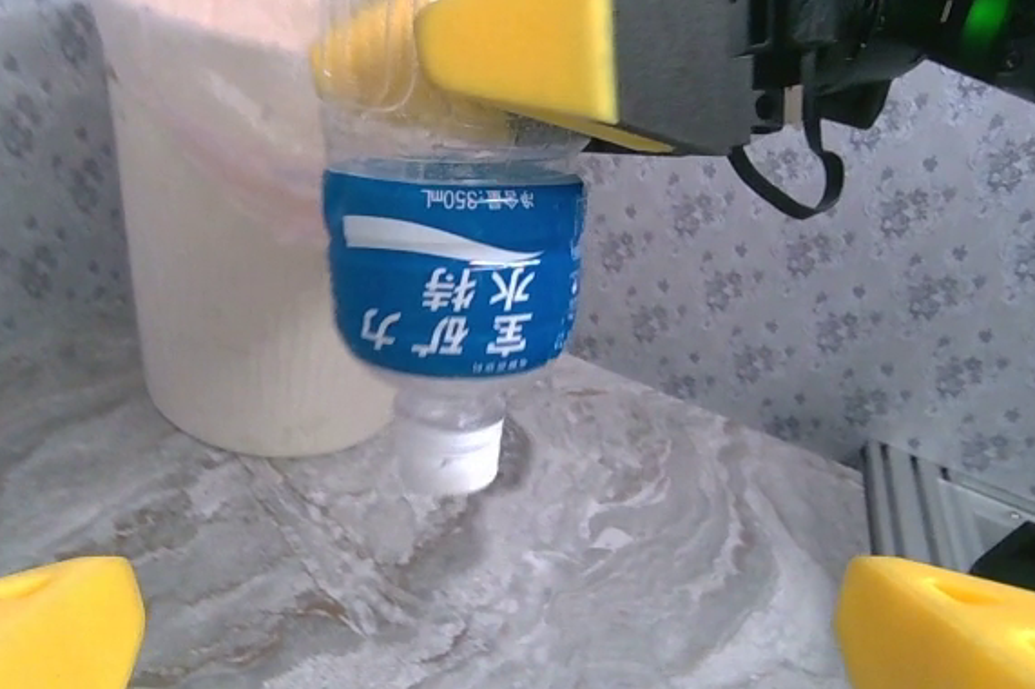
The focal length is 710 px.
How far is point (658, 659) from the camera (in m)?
0.456
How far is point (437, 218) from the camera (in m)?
0.157
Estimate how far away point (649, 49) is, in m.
0.140
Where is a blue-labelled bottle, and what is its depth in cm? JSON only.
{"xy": [454, 203], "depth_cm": 15.6}
